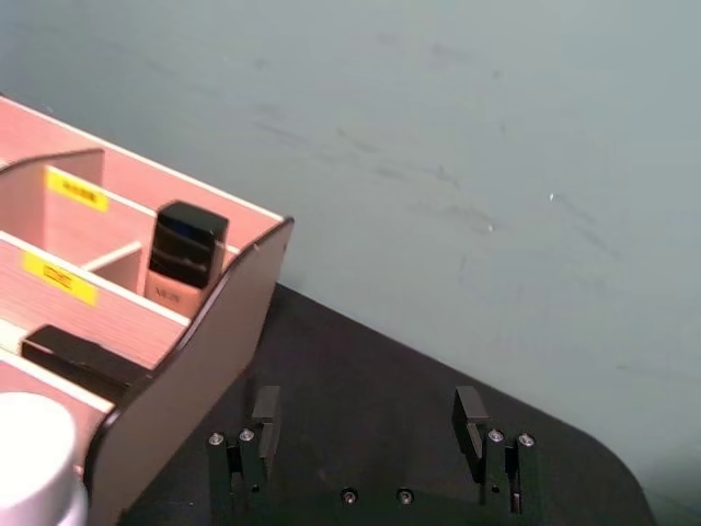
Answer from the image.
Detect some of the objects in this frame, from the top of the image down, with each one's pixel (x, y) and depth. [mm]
- pink desktop organizer: [77, 216]; 303 mm
- white cylindrical container: [39, 484]; 109 mm

